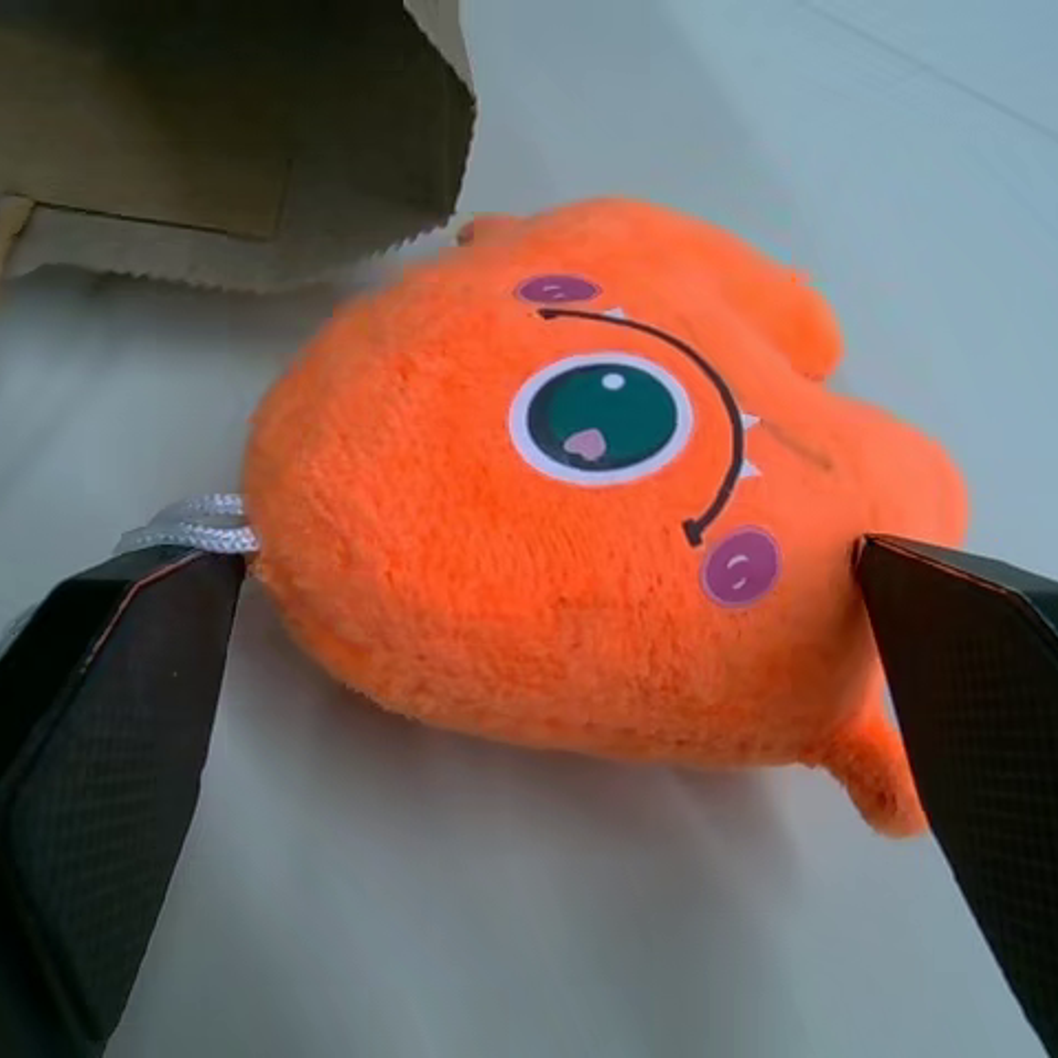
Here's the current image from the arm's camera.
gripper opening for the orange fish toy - 7.2 cm
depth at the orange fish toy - 9.6 cm
